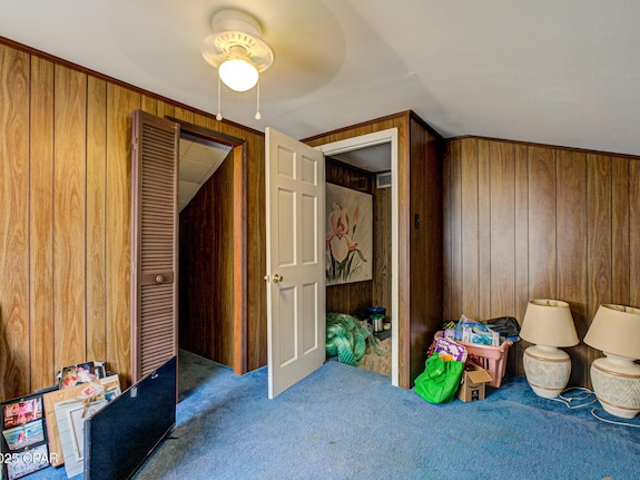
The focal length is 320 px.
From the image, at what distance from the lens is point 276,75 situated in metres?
1.89

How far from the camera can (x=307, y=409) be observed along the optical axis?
2.17m

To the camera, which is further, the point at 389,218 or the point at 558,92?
the point at 389,218

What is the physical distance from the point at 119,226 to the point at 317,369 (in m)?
1.90

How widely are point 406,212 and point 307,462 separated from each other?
5.62 feet

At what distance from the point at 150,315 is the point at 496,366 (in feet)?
8.26

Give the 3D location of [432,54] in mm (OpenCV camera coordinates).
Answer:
(546, -899, 1516)

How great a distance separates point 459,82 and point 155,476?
260 centimetres

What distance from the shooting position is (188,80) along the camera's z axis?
2008 millimetres

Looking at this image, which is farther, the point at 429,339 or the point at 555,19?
the point at 429,339

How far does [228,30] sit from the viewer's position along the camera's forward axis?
1389 millimetres

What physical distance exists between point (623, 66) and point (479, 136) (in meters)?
1.48

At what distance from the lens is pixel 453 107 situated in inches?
86.0

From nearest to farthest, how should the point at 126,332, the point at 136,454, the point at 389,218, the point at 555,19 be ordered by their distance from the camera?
the point at 555,19
the point at 136,454
the point at 126,332
the point at 389,218

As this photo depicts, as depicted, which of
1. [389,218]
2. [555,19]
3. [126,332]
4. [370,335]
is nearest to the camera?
[555,19]

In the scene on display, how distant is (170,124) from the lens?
220 cm

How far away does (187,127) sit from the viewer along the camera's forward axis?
2397mm

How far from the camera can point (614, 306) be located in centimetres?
223

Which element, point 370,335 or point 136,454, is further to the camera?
point 370,335

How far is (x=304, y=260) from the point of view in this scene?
2.68 m

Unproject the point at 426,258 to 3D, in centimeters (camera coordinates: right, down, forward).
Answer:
(91, 16, 266)

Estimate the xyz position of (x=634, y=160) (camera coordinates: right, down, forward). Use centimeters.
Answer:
(232, -58, 224)

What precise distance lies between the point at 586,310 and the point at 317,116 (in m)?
2.57
